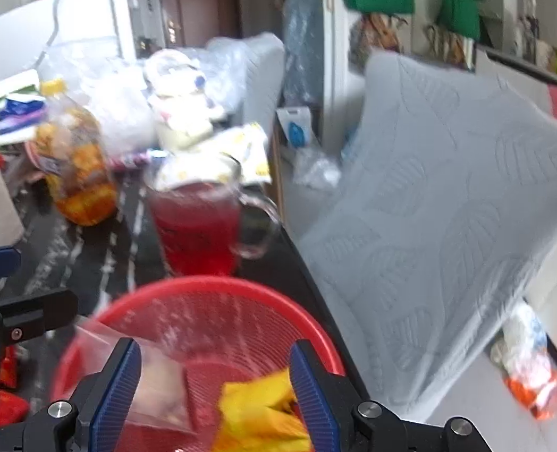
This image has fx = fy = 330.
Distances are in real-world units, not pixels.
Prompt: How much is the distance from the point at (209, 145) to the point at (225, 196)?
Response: ~229 mm

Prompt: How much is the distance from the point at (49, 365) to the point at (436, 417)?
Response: ~1100 mm

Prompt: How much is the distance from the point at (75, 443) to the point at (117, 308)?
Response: ~166 mm

